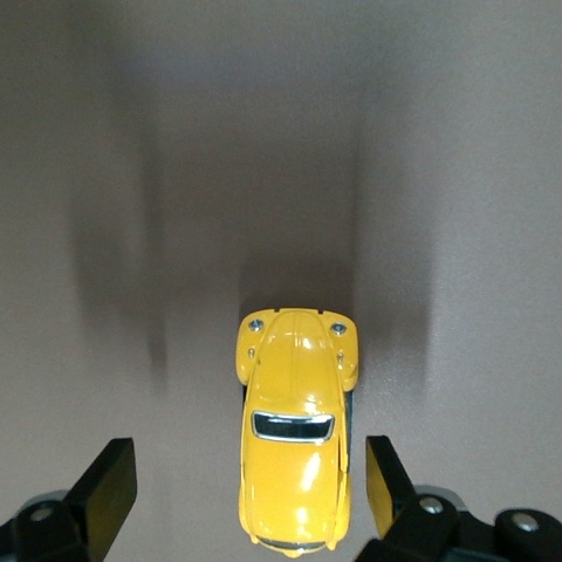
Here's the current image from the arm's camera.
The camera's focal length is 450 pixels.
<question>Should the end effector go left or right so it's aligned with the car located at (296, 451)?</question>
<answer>My answer: right.</answer>
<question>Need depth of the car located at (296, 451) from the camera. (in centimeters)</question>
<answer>About 15.3 centimetres from the camera.</answer>
